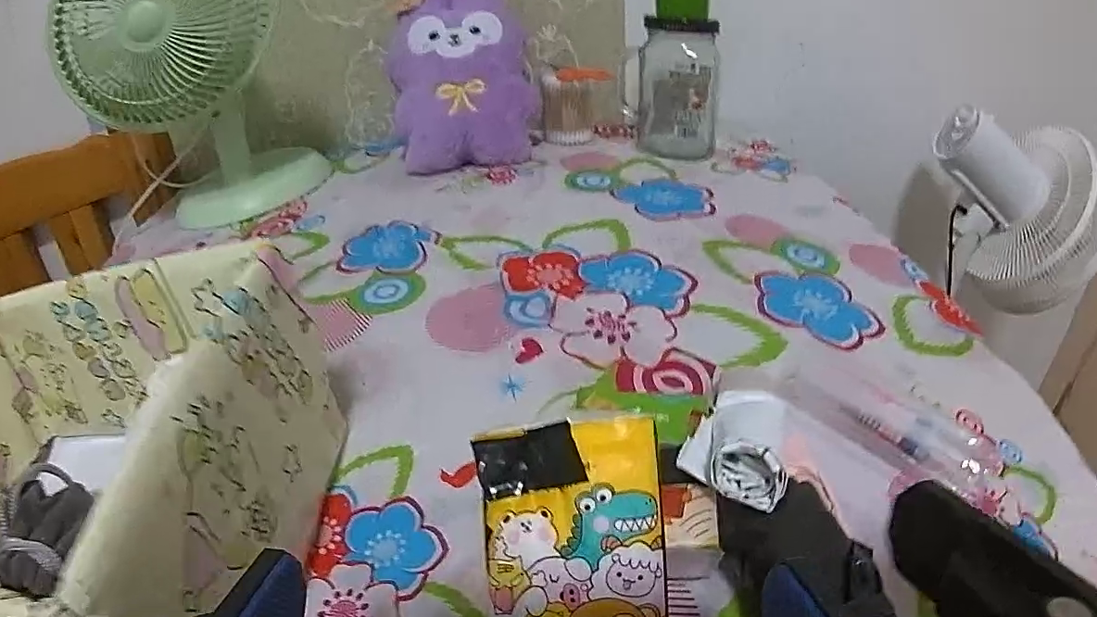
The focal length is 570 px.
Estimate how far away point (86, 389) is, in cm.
21.1
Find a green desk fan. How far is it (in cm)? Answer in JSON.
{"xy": [164, 24], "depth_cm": 29.9}
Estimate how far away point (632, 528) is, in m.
0.149
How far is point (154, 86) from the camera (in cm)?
33.5
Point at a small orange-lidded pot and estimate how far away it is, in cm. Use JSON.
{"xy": [572, 103], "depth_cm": 51.8}
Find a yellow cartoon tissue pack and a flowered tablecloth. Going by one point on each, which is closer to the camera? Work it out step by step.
Yellow cartoon tissue pack: pixel (581, 553), depth: about 15.0 cm
Flowered tablecloth: pixel (618, 302), depth: about 31.5 cm
Depths: 15.0 < 31.5
Closer: yellow cartoon tissue pack
